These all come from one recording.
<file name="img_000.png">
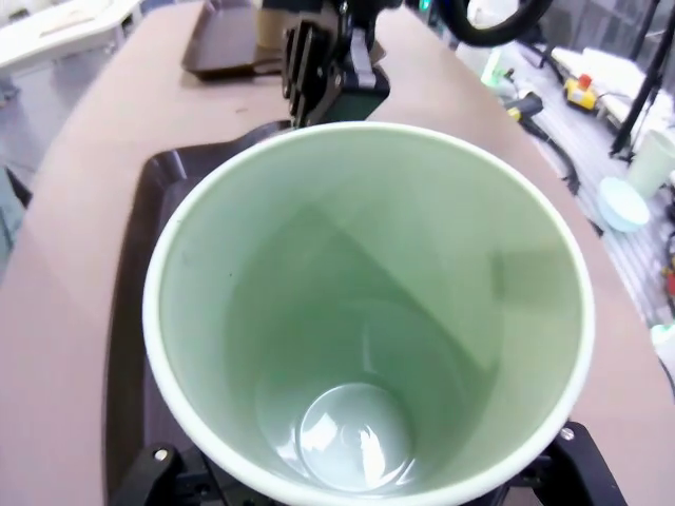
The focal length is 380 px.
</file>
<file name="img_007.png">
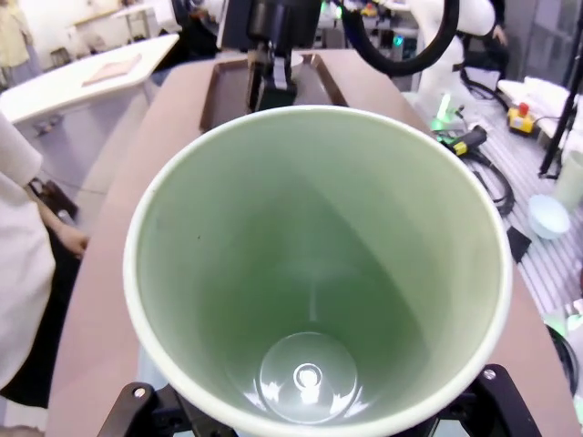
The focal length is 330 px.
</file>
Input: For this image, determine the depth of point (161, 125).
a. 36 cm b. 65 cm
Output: b
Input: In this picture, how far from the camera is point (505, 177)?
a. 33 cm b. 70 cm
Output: b
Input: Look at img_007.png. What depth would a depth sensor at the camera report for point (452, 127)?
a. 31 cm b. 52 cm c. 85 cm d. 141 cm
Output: c
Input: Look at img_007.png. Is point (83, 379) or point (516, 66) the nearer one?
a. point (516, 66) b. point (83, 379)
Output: b
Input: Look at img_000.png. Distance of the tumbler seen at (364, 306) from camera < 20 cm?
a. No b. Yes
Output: b
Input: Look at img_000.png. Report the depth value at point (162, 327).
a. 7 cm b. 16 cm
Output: a
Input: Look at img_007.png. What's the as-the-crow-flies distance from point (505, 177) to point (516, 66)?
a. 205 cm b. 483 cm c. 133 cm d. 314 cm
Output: d
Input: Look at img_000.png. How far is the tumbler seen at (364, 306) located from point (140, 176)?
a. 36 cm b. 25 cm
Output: b
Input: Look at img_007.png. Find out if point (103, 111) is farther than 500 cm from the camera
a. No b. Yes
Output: a
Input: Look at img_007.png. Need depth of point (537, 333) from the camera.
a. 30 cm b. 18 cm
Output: a
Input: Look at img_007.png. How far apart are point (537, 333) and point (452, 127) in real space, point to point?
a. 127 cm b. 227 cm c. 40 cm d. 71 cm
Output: d
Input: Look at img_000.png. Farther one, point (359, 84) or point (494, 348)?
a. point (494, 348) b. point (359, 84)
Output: b
